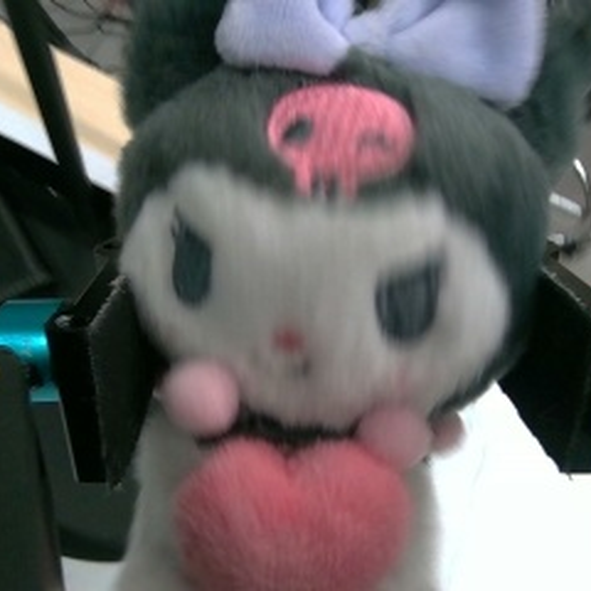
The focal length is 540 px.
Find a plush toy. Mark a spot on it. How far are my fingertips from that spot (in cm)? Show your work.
Where the fingertips would meet: pixel (319, 326), depth ≈ 11.2 cm
Plush toy: pixel (348, 153), depth ≈ 7.8 cm
Ahead = object depth - fingertip depth = 7.8 - 11.2 = -3.4 cm
Right of the fingertips ≈ 0.2 cm
Down from the fingertips ≈ -2.7 cm
Straight-line distance = sqrt(ahead^2 + right^2 + down^2) = sqrt((-3.4)^2 + 0.2^2 + (-2.7)^2) = 4.3 cm
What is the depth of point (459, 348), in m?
0.08
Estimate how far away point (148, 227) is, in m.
0.08
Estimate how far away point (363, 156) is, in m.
0.08
